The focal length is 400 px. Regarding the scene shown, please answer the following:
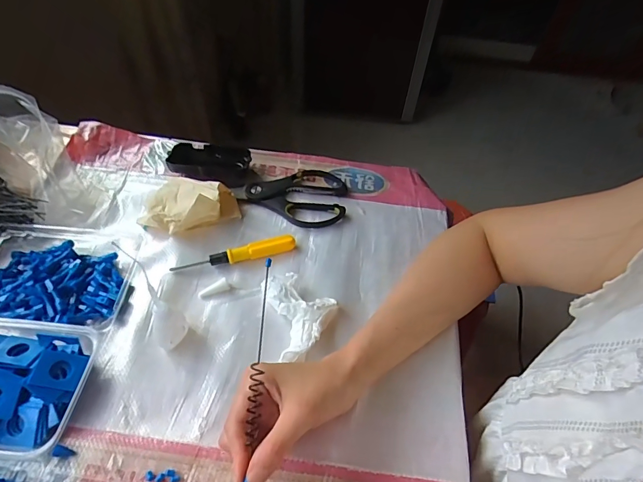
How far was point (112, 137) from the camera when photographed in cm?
60.4

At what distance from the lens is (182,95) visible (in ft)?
5.544

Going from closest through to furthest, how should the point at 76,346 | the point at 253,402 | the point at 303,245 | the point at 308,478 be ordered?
the point at 253,402 < the point at 308,478 < the point at 76,346 < the point at 303,245

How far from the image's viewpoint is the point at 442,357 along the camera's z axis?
1.353 feet

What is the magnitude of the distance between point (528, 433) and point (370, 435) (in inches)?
5.24

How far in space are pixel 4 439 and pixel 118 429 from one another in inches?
3.67

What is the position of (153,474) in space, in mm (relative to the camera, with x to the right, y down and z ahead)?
(-142, 198, 342)

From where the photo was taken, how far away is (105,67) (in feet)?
4.810

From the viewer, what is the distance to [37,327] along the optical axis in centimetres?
38.9

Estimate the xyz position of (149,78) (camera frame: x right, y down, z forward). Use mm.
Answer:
(-662, -628, 1559)

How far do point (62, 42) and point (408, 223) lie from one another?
1416 millimetres

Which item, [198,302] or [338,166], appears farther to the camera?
[338,166]

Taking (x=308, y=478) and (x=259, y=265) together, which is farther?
(x=259, y=265)

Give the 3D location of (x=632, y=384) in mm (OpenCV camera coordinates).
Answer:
(194, 89, 252)

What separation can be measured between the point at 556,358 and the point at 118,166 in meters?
0.575

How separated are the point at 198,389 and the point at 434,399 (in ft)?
0.755

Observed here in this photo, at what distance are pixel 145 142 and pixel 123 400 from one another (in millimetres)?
384

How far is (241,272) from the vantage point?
474mm

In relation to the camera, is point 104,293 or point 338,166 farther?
point 338,166

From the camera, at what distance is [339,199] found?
54.6cm

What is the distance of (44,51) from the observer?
135.0 cm

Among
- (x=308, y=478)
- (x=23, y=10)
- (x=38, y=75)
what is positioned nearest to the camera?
(x=308, y=478)

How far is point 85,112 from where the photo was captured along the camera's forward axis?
5.193 feet
